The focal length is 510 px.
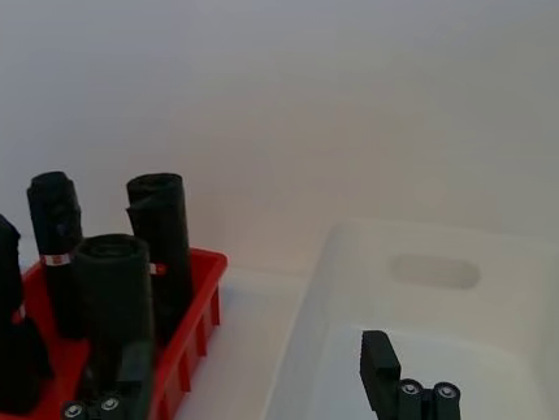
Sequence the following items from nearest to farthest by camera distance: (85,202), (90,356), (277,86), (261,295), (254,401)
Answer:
(90,356) → (254,401) → (277,86) → (261,295) → (85,202)

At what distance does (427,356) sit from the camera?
47.0cm

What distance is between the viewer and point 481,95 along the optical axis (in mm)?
484

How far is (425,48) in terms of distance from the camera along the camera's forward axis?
0.476 meters

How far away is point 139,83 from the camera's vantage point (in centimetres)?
54.3

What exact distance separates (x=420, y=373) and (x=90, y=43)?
46.4 cm

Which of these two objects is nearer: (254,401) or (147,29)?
(254,401)

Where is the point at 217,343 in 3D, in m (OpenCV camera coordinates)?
(-0.059, 0.127, 0.486)

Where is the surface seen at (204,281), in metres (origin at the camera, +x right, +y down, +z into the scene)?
(-0.068, 0.064, 0.461)

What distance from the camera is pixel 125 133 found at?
571 millimetres

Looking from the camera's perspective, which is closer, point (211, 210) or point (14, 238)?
point (14, 238)

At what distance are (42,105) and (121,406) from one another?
52.4 centimetres

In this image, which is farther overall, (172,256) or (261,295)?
(261,295)

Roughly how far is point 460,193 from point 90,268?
37.4 cm

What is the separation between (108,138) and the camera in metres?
0.577

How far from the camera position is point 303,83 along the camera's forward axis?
20.12 inches

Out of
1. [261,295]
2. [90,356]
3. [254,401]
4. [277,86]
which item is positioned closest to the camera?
[90,356]

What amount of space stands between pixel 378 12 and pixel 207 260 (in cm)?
28.3

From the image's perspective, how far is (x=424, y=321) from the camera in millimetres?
491

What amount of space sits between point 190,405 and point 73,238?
174 mm

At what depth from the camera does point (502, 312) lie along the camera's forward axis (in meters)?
0.467

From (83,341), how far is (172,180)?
188mm

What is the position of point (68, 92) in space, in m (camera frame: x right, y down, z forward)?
(-0.241, -0.133, 0.563)
